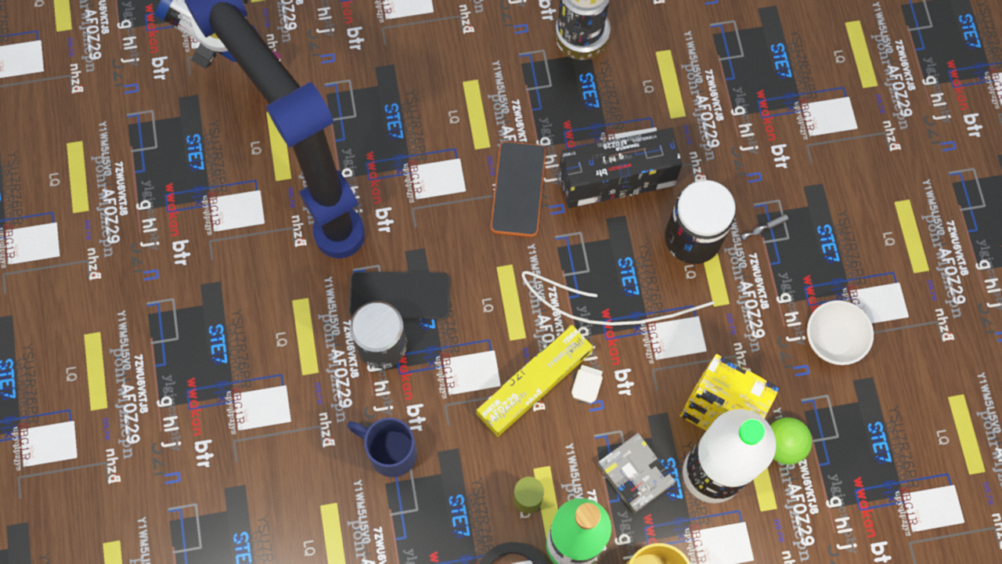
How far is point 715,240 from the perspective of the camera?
2.002 m

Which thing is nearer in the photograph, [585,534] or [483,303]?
[585,534]

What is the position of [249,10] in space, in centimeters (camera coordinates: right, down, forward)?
(-40.2, -43.3, 221.9)

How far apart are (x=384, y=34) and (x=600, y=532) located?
35.18 inches

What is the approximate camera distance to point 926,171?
215.1 centimetres

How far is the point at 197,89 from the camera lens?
2178 mm

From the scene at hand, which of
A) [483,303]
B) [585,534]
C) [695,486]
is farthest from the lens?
[483,303]

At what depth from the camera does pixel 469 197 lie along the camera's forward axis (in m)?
2.130

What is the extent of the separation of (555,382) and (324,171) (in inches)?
18.43

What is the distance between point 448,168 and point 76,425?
0.671 m

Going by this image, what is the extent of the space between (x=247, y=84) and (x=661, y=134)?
2.139 feet

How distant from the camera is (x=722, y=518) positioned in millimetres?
1990

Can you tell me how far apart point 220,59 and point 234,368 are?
50.2cm

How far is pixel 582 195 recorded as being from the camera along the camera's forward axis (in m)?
2.084

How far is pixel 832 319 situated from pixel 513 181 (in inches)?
20.58

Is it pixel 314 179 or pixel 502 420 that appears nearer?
pixel 314 179

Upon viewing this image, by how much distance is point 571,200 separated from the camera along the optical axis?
209.6 cm

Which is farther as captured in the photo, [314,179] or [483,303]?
[483,303]

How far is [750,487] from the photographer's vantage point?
2.003 meters

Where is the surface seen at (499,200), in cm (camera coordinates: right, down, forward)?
(-0.2, -12.5, 212.0)

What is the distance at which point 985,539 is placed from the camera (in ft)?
6.514

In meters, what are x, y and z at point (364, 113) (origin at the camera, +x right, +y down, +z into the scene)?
(-0.213, -0.262, 2.169)

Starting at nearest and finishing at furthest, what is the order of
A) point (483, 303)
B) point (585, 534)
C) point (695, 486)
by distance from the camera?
point (585, 534), point (695, 486), point (483, 303)
